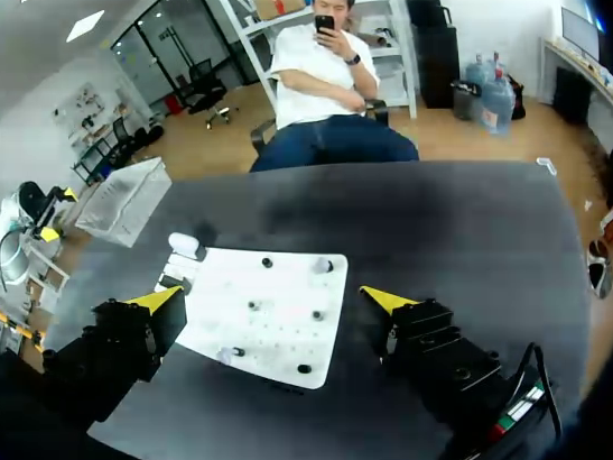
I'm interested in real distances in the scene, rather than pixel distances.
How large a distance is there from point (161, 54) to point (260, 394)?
4497 millimetres

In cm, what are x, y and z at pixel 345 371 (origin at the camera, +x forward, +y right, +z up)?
(21.1, 4.4, -14.6)

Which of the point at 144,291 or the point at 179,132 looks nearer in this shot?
the point at 144,291

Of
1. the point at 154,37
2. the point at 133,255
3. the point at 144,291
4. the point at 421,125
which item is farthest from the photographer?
the point at 154,37

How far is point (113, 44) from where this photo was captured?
6.956ft

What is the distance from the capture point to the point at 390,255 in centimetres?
27.4

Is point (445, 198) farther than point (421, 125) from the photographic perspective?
No

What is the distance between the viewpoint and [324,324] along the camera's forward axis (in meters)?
0.243

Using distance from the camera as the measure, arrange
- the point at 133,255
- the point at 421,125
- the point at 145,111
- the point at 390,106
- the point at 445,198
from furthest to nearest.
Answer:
the point at 145,111
the point at 390,106
the point at 421,125
the point at 133,255
the point at 445,198

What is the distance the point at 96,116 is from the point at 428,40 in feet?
15.036

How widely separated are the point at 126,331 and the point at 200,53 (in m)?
4.155

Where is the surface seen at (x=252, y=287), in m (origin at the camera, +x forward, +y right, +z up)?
(0.295, -0.068, -0.075)

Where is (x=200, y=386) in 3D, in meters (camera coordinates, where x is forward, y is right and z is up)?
(0.229, -0.125, -0.202)

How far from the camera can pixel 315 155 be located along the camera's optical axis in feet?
2.966

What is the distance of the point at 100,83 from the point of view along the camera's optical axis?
227.5 cm

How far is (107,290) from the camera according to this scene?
0.375 m

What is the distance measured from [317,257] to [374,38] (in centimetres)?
177.7

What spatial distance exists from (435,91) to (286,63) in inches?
53.58

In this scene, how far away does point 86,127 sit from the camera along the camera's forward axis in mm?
2292

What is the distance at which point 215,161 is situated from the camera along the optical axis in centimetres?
206.4

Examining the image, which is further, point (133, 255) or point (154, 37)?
point (154, 37)

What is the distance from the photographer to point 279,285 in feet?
0.940

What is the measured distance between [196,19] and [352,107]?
3437 millimetres
